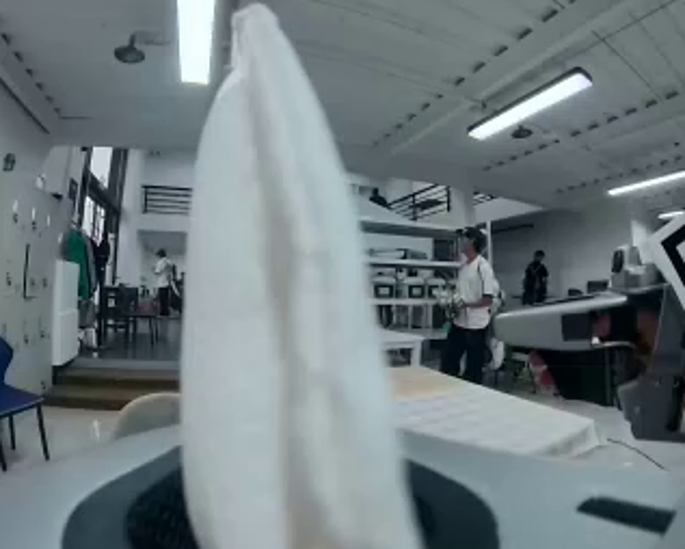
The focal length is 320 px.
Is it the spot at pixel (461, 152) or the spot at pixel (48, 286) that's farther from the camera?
the spot at pixel (461, 152)
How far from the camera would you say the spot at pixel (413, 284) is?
about 3.78 meters
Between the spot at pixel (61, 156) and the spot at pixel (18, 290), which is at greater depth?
the spot at pixel (61, 156)
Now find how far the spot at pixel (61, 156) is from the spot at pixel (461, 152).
about 4.96 meters
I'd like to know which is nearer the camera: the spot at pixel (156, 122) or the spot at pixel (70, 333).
the spot at pixel (70, 333)
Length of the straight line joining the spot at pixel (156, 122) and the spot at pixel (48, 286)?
about 2.02 meters
